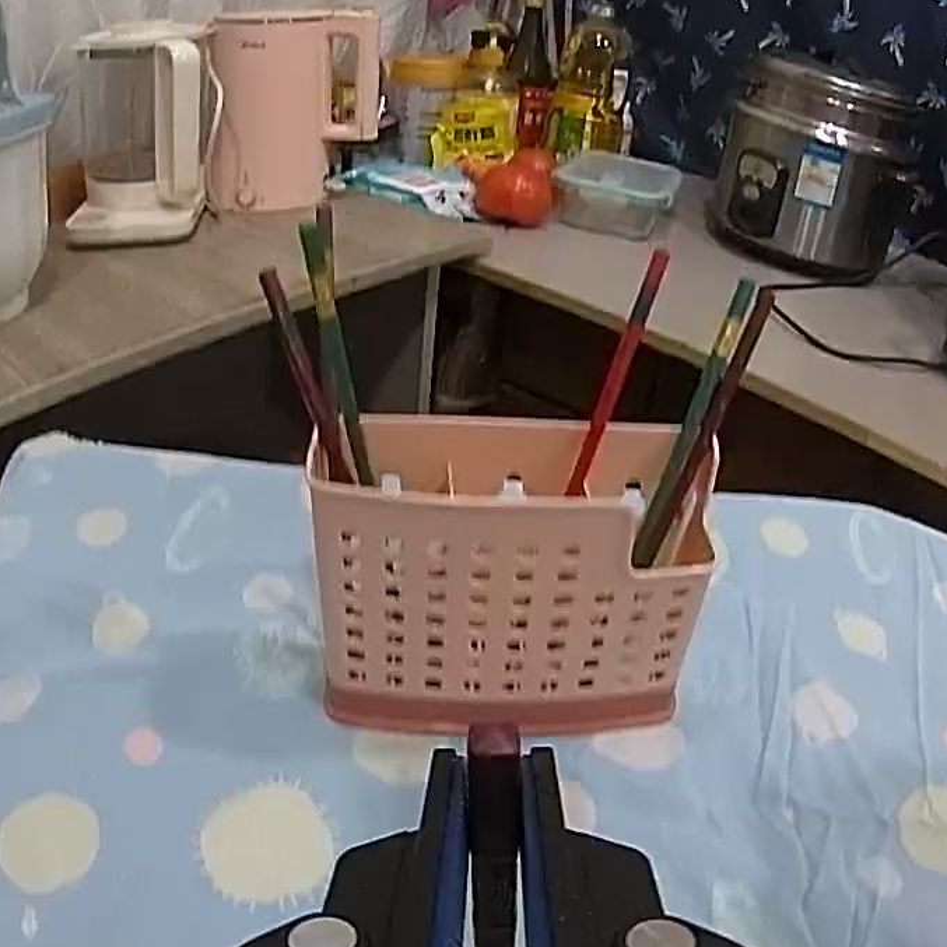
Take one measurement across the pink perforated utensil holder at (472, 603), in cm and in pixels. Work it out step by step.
Physical size ≈ 18.0 cm
Edge pixels: (316, 573), (711, 577)
Size in pixels = √((711 - 316)² + (577 - 573)²) = 395 px
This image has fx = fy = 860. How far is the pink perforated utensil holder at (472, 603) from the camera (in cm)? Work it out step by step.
Depth = focal length × physical size / size in pixels = 860 × 18.0 / 395 = 39.2 cm
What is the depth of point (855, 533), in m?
0.573
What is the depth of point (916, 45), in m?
0.960
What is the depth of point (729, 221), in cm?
99.9
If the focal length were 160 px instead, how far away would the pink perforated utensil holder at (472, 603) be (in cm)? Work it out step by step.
Depth = focal length × physical size / size in pixels = 160 × 18.0 / 395 = 7.3 cm
